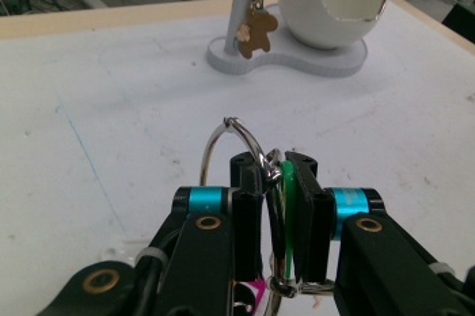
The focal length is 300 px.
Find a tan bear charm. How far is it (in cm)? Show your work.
Pixel: (259, 23)
Endpoints: (242, 25), (267, 38)
Span in the image = sqrt((267 - 242)**2 + (38 - 25)**2) = 28 px
True span ~ 3.0 cm
Depth = focal length * true span / span in the image = 300 * 3.0 / 28 = 32.1 cm
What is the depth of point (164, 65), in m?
0.327
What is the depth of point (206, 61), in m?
0.349
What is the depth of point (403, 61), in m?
0.462
